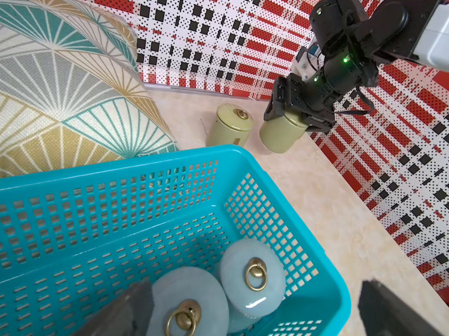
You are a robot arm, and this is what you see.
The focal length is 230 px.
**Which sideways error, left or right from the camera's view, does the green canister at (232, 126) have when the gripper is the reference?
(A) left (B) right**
(A) left

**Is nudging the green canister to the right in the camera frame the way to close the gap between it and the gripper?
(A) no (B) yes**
(B) yes

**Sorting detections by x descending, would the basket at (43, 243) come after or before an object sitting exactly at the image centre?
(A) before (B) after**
(B) after

